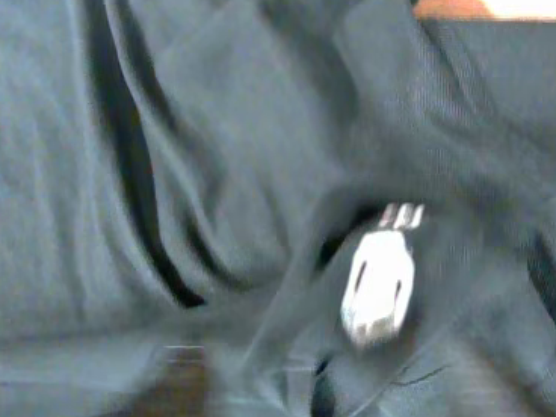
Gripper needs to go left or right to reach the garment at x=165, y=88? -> Left.
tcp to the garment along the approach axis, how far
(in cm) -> Roughly 14.6 centimetres.
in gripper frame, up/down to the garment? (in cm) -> Up 1.6 centimetres.
